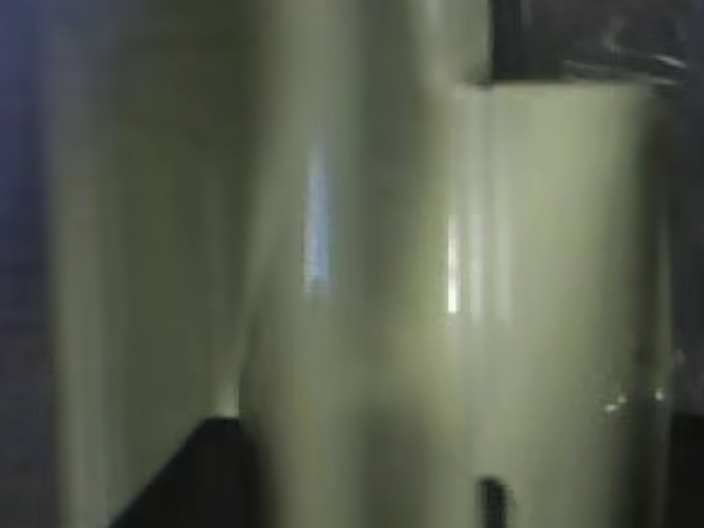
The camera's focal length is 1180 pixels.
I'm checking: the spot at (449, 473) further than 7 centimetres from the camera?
Yes

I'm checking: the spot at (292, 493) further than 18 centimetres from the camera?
No

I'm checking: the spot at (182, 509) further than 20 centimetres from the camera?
No

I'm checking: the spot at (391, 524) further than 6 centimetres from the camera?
Yes

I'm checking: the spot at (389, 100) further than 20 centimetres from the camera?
No

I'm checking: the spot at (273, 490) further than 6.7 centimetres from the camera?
Yes

